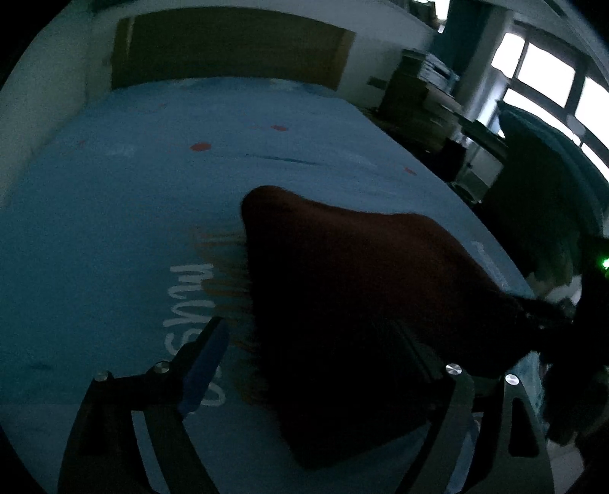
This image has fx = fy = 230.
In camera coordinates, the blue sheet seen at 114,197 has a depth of 10.6 in.
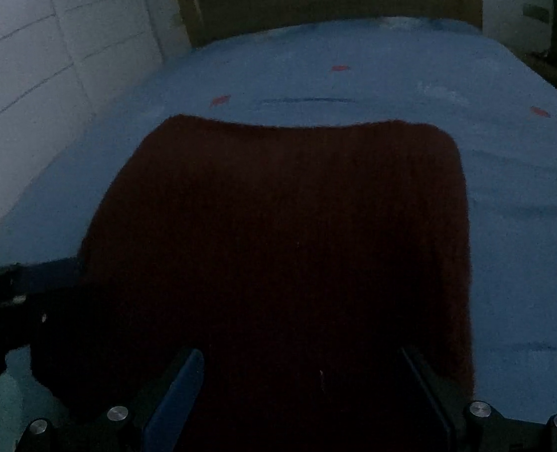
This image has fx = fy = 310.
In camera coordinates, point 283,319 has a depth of 6.5 in.
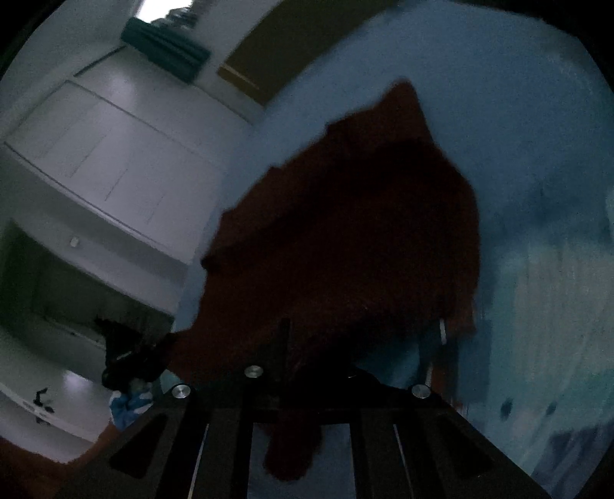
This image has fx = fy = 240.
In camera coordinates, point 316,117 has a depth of 20.3 in.
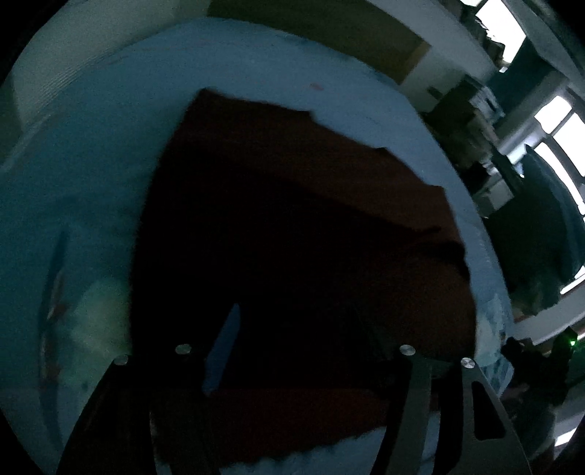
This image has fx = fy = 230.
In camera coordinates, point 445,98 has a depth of 56.5 in.
